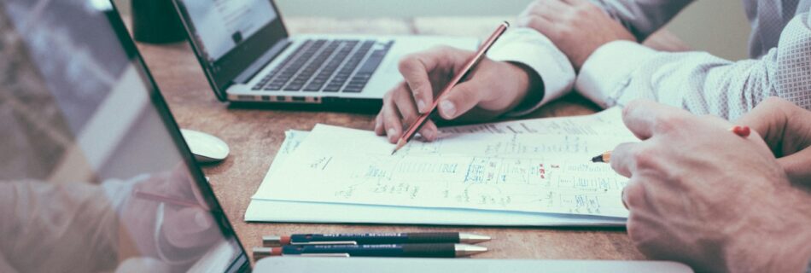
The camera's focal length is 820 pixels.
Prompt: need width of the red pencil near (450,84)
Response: 0.6 cm

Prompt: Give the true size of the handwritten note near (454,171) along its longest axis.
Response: 26.9 cm

